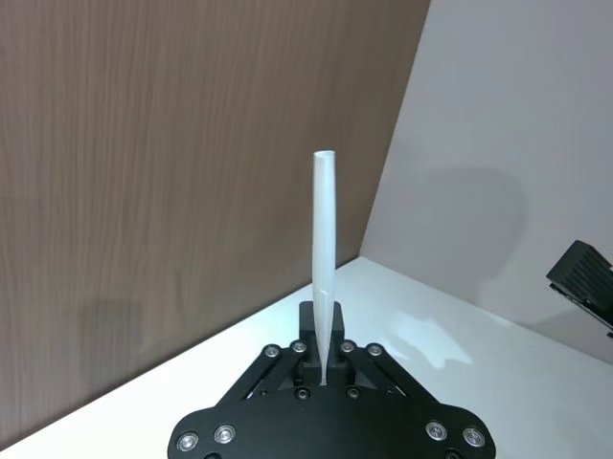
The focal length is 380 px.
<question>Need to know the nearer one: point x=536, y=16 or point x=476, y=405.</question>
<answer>Point x=476, y=405</answer>
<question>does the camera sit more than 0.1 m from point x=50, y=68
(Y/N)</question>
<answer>Y</answer>
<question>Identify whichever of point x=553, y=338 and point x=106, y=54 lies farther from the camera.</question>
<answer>Point x=553, y=338</answer>
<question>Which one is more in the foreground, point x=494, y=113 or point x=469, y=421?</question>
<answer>Point x=469, y=421</answer>
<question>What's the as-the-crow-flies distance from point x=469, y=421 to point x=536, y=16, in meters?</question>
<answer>0.668 m</answer>
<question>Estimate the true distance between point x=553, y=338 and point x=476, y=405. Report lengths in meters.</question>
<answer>0.304 m</answer>
